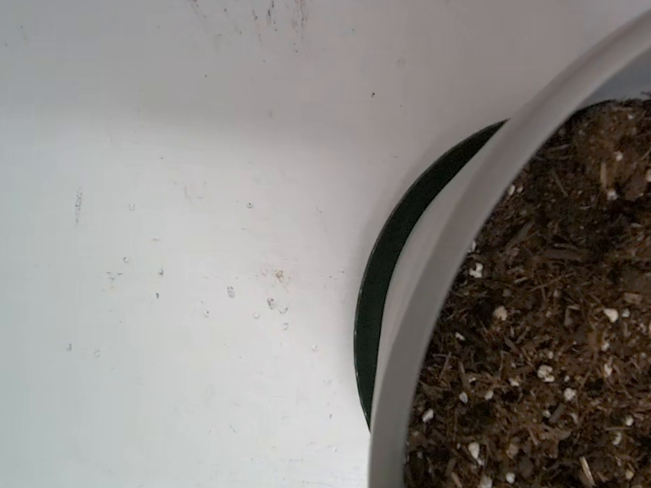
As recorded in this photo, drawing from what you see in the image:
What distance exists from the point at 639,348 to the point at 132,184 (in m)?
0.244

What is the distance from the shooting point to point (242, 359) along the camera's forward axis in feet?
0.854

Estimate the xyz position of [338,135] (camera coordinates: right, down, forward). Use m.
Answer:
(0.009, -0.053, 0.253)

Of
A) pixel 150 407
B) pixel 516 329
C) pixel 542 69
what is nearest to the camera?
pixel 516 329

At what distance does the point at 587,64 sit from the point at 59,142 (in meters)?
0.266

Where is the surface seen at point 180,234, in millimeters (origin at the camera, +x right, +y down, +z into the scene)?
(-73, -4, 263)

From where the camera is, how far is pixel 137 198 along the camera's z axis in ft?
0.872

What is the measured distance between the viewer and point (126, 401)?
26.8 centimetres

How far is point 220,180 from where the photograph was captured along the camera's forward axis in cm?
26.1

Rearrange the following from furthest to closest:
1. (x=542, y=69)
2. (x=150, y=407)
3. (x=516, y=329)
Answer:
(x=150, y=407) > (x=542, y=69) > (x=516, y=329)

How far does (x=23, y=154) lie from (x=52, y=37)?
0.058 meters

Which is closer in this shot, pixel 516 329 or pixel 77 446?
pixel 516 329

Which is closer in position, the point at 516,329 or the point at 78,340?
the point at 516,329

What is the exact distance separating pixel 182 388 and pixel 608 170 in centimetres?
23.0

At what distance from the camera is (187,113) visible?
0.860 ft

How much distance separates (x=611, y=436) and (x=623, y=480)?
0.013 metres

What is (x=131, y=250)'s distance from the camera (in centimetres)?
26.6

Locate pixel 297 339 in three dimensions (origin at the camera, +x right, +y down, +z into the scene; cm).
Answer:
(-1.3, 4.9, 25.7)

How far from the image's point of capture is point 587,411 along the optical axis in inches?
4.89

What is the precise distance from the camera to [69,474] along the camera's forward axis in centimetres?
27.2

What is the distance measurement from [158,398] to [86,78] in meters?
0.159

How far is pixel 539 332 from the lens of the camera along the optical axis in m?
0.123

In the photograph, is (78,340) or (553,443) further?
(78,340)
